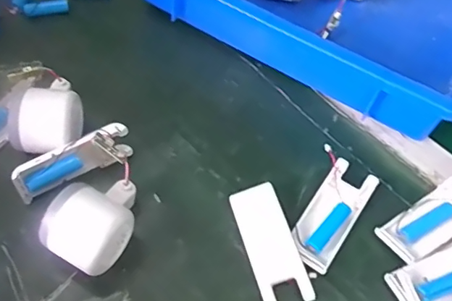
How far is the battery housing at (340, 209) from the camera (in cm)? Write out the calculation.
Opposite edges: (370, 174), (314, 270)
Physical size ≈ 9.6 cm
Size in pixels = sqrt((370 - 314)^2 + (270 - 174)^2) = 111 px
Focal length ≈ 490 px
Distance from the camera = focal length * physical size / size in pixels = 490 * 9.6 / 111 = 42.4 cm
